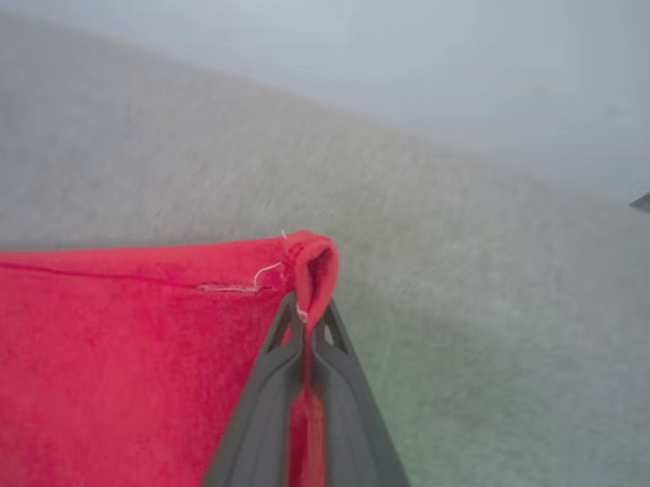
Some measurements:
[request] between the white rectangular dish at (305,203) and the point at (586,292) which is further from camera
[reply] white rectangular dish not visible
